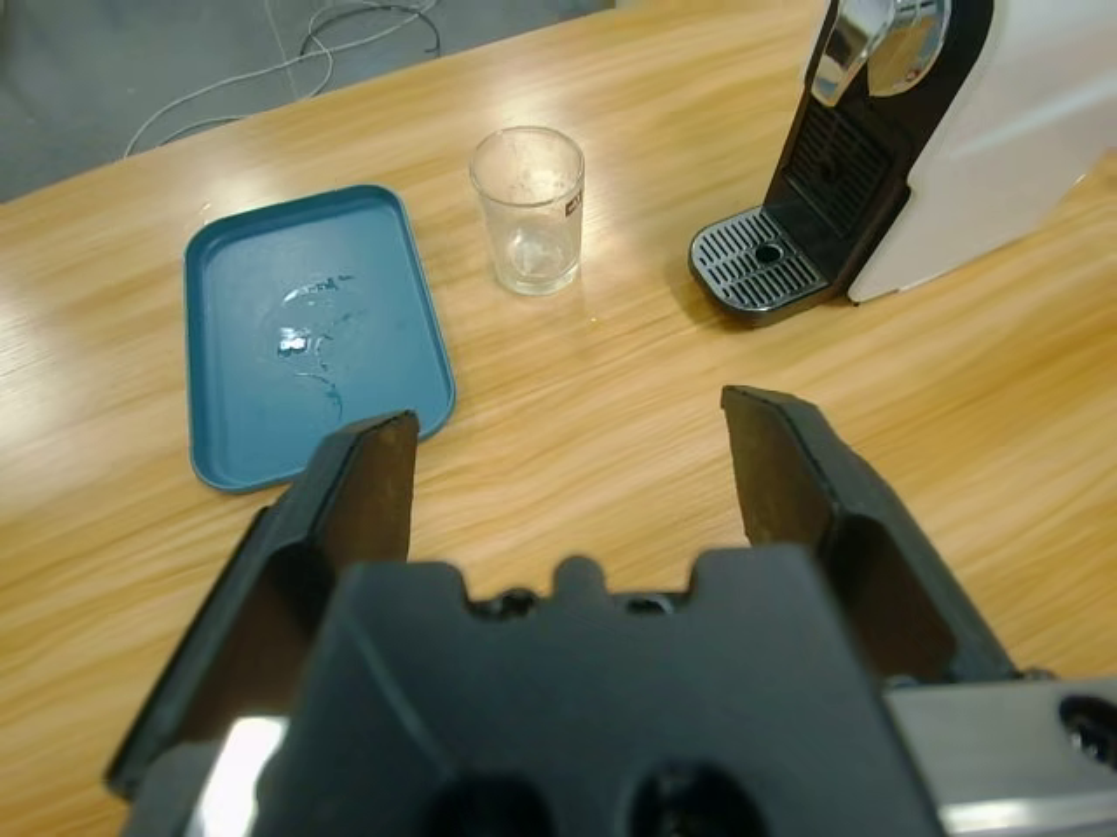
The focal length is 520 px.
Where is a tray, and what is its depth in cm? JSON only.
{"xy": [311, 326], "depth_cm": 37.6}
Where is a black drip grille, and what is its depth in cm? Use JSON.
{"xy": [835, 170], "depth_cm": 31.0}
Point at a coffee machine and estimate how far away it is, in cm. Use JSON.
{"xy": [952, 117], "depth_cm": 24.0}
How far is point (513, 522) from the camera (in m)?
0.319
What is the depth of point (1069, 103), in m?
0.260
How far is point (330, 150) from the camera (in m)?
0.449
